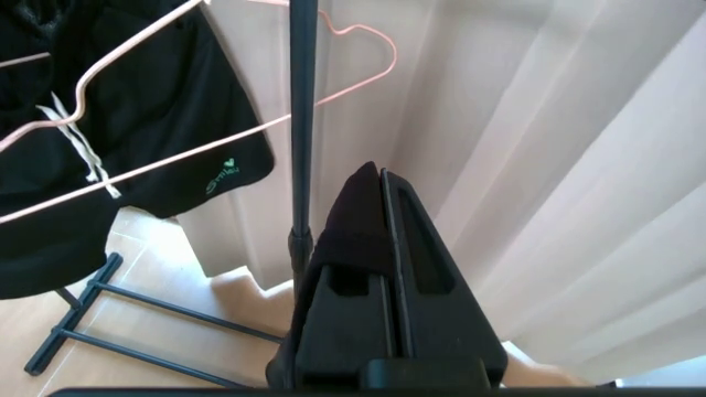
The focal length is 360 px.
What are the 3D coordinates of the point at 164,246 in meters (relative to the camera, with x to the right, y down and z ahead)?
(-0.738, 0.182, 1.385)

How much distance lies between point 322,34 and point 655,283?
0.84m

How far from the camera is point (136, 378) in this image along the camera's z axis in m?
1.08

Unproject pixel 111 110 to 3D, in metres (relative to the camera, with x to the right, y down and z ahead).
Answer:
(-0.326, -0.120, 0.475)

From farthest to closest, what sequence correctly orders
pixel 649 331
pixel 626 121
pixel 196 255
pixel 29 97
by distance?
pixel 196 255 → pixel 649 331 → pixel 626 121 → pixel 29 97

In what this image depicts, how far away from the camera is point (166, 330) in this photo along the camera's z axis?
1.19 m

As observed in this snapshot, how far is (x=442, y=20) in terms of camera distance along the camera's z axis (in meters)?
0.49

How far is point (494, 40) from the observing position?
472 mm

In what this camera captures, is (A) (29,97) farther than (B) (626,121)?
No

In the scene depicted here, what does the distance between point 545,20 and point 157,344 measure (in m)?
1.34

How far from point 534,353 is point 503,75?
3.564 ft

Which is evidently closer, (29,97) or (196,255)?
(29,97)

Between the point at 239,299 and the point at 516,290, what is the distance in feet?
3.02

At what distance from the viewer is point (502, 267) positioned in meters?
0.82

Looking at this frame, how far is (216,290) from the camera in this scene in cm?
130.2

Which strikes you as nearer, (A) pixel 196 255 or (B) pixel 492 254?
(B) pixel 492 254

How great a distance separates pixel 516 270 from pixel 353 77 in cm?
60.0

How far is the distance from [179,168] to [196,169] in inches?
1.80

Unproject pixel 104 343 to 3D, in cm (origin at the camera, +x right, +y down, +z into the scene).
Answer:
(-79.9, 45.9, 112.7)

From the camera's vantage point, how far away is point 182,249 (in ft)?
4.54

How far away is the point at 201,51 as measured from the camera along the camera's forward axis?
0.49 m

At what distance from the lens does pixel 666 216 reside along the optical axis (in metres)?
0.61

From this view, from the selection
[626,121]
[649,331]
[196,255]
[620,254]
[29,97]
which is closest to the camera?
[29,97]
